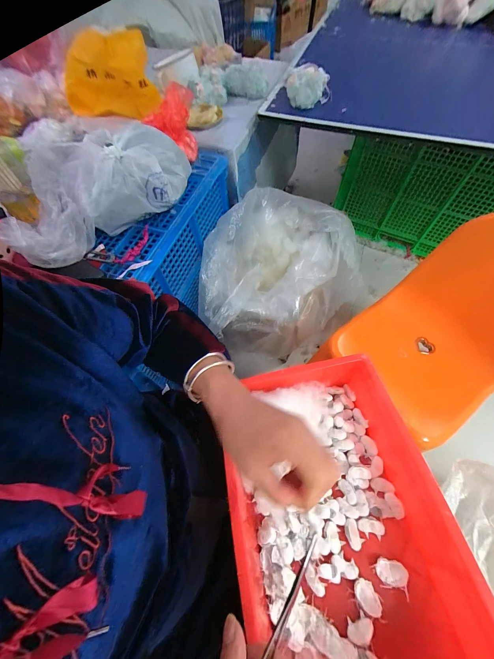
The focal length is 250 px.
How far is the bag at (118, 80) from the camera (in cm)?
58.9
